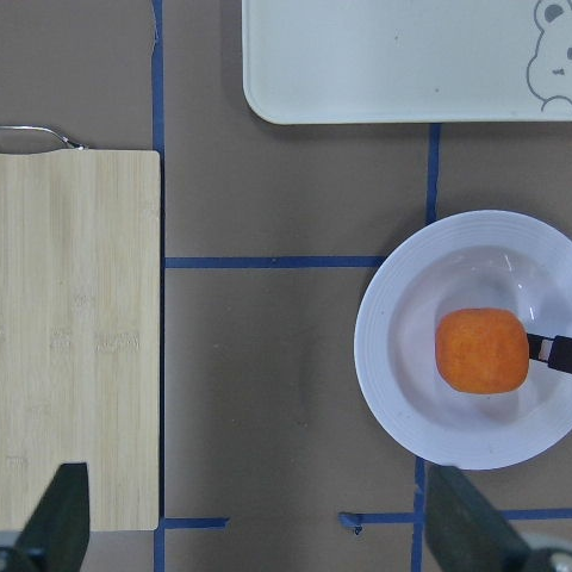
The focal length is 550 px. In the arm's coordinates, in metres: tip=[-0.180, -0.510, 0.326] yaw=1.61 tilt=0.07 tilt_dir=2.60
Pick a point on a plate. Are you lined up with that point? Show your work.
Plate: pixel (480, 259)
Spot straight below the gripper: (208, 334)
Gap right in the image ≈ 0.233 m
Gap up in the image ≈ 0.062 m
Image right, in the arm's axes = (cos(yaw), sin(yaw)) = (cos(1.61), sin(1.61)) = (-0.039, 0.999)
Image up, in the arm's axes = (-sin(yaw), cos(yaw)) = (-0.999, -0.039)
Move = gap right × image right + gap up × image up = 0.233 × (-0.039, 0.999) + 0.062 × (-0.999, -0.039) = (-0.071, 0.230) m
New position = tip + move = (-0.180, -0.510) + (-0.071, 0.230) = (-0.251, -0.280) m
Length of the move = √((-0.071)² + 0.230²) = 0.241 m
Lined up (within 0.02 m)? 0.241 ≥ 0.02, so no
